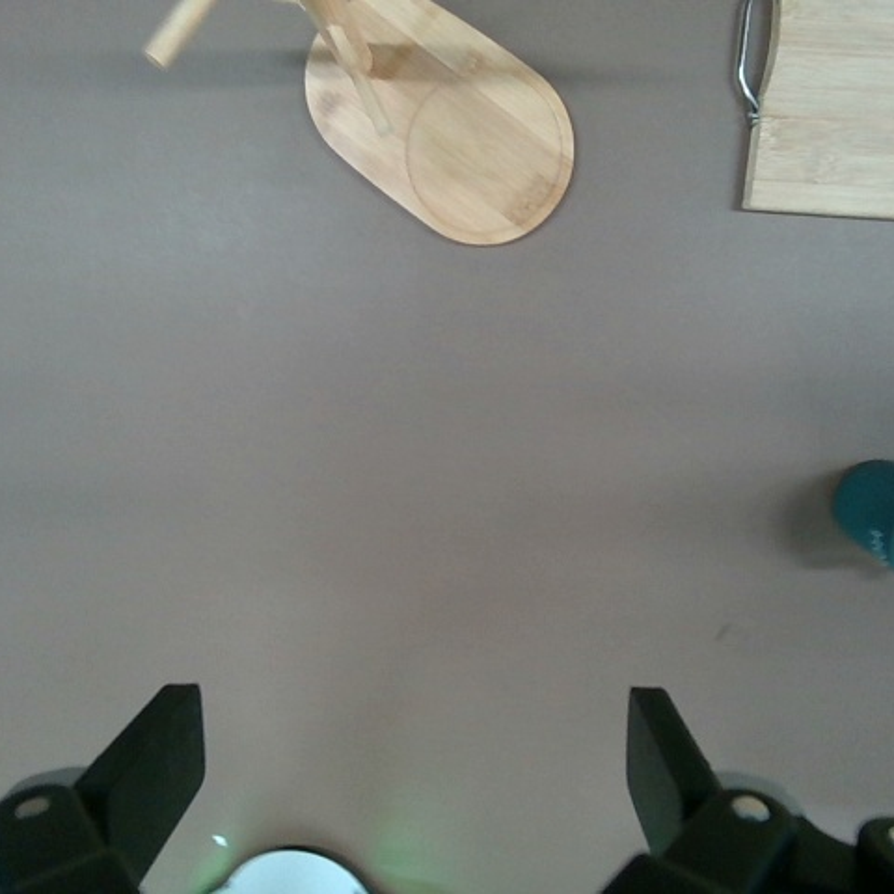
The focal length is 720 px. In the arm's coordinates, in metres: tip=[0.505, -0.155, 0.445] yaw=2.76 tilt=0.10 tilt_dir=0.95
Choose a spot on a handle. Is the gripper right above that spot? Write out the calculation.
Handle: pixel (170, 45)
Spot straight below the gripper: (460, 431)
Offset right in the picture ≈ -0.117 m
Offset up in the picture ≈ 0.211 m
Picture right, in the arm's axes = (cos(yaw), sin(yaw)) = (cos(2.76), sin(2.76)) = (-0.928, 0.372)
Picture up, in the arm's axes = (-sin(yaw), cos(yaw)) = (-0.372, -0.928)
Move = offset right × picture right + offset up × picture up = -0.117 × (-0.928, 0.372) + 0.211 × (-0.372, -0.928) = (0.030, -0.239) m
Goal = tip + move = (0.505, -0.155) + (0.030, -0.239) = (0.535, -0.394) m
Distance to move = √(0.030² + (-0.239)²) = 0.241 m
Lined up (within 0.02 m)? 0.241 ≥ 0.02, so no
